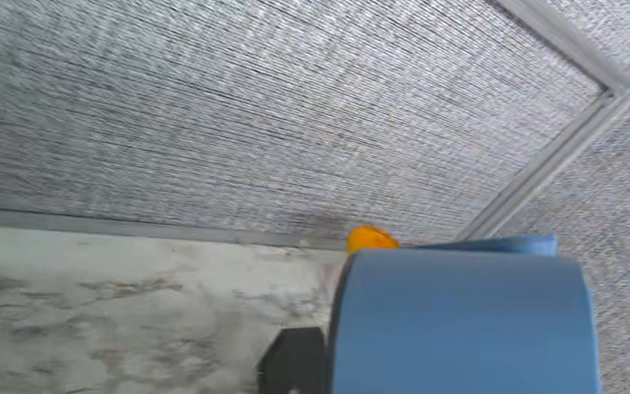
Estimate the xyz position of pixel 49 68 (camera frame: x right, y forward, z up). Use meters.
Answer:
(-0.230, 0.527, 0.110)

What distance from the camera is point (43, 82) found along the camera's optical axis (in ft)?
1.755

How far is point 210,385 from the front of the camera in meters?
0.578

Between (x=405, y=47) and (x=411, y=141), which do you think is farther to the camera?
(x=411, y=141)

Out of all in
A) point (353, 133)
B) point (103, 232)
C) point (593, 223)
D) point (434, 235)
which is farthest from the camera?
point (434, 235)

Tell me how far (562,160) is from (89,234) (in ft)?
2.368

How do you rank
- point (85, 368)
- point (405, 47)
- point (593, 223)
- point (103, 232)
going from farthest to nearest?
point (593, 223)
point (103, 232)
point (405, 47)
point (85, 368)

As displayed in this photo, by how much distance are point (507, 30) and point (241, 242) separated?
0.457 m

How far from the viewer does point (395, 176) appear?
2.559 ft

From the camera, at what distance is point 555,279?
7.4cm

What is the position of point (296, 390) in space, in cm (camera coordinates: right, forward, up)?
(-1.3, 51.0, -18.4)

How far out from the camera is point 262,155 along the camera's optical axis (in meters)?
0.673

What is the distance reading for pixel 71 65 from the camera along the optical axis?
53.0 cm

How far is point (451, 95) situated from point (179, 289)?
42.3 centimetres

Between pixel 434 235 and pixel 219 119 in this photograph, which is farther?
pixel 434 235

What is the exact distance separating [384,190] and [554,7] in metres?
0.370

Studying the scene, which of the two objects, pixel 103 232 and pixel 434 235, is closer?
pixel 103 232

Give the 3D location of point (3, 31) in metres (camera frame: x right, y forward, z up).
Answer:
(-0.248, 0.495, 0.130)

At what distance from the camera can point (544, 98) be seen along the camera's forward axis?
0.720m

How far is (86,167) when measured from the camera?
0.617m

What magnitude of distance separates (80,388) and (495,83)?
0.591 metres

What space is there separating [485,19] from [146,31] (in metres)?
0.379

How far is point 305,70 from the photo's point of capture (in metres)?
0.589
